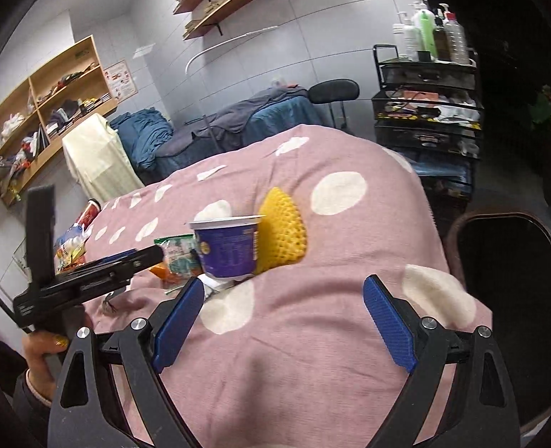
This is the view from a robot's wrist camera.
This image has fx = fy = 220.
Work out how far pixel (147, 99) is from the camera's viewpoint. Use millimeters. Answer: Pixel (147, 99) is at a depth of 2302 millimeters.
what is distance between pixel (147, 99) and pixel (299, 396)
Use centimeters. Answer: The real-world distance between pixel (147, 99) and pixel (299, 396) is approximately 336.0 centimeters.
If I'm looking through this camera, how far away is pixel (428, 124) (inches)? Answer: From the viewpoint of this photo, pixel (428, 124) is 17.1 inches away.
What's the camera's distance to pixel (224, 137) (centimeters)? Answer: The distance between the lens and pixel (224, 137) is 93.4 centimeters.
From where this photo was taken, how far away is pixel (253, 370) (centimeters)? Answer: The range from the camera to pixel (253, 370) is 12.2 centimeters.
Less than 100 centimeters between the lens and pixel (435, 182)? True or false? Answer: True
